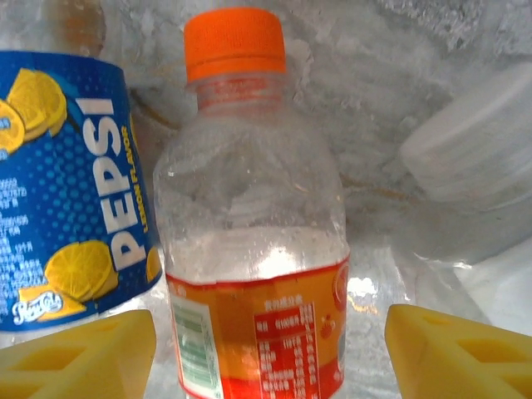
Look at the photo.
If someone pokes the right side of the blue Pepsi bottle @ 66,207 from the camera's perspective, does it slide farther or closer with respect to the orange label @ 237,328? Farther.
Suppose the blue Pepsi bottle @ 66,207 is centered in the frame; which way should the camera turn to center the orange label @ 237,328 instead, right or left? Right.
